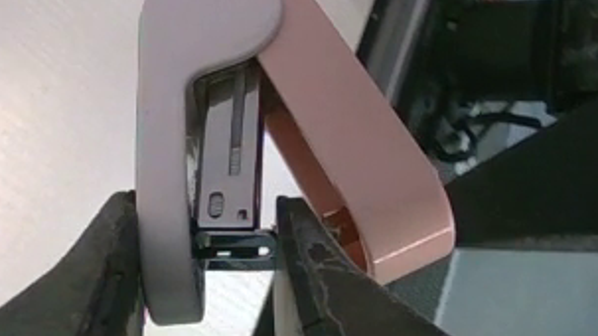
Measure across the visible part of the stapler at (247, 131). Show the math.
Actual span ≈ 4.3 cm
Opposite edges: (137, 154), (388, 103)
Span in the image = √((388 - 137)² + (154 - 103)²) = 256 px
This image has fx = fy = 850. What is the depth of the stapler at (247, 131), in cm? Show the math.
Distance = focal length × actual span / span in the image = 850 × 4.3 / 256 = 14.3 cm
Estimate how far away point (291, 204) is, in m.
0.135
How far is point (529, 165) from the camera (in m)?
0.172
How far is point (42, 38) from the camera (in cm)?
31.2
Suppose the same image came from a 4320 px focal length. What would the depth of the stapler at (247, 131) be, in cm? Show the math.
Distance = focal length × actual span / span in the image = 4320 × 4.3 / 256 = 72.6 cm
